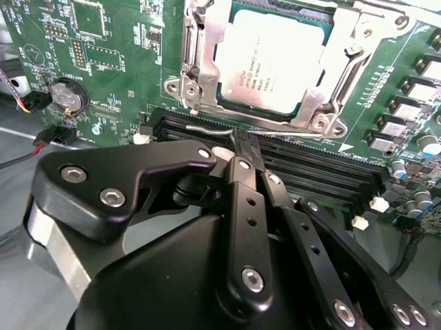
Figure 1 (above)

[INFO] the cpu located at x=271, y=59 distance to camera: 12.1 centimetres
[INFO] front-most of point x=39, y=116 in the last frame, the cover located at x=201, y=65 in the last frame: the cover located at x=201, y=65 in the last frame
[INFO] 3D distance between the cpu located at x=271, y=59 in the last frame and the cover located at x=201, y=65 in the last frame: 3.4 centimetres
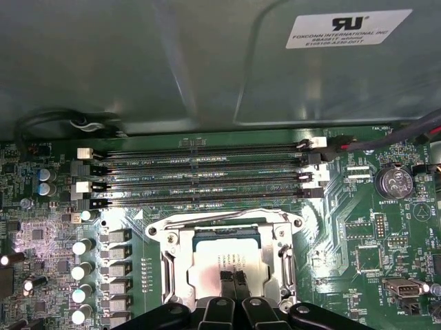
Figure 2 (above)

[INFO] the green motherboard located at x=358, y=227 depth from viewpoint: 17.7 centimetres
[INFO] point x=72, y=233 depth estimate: 17.4 centimetres
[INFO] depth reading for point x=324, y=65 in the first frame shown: 11.9 centimetres
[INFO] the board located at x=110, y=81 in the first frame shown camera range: 15.8 centimetres
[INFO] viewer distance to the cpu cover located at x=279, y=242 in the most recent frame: 16.9 centimetres
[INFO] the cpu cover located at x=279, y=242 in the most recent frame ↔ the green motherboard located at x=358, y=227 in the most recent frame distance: 5.5 centimetres
